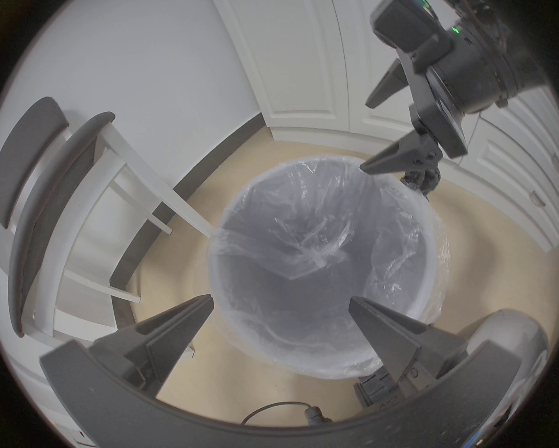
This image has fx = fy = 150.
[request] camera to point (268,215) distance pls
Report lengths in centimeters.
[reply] 22.3 centimeters, roughly.
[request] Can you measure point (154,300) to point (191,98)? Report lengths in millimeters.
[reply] Approximately 853 millimeters.
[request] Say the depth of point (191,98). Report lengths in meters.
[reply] 0.489 meters from the camera.
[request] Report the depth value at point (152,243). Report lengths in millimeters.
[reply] Somewhere near 584 millimeters.
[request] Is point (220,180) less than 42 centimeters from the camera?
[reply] no
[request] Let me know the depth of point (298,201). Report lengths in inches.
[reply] Point (298,201) sits about 8.8 inches away.
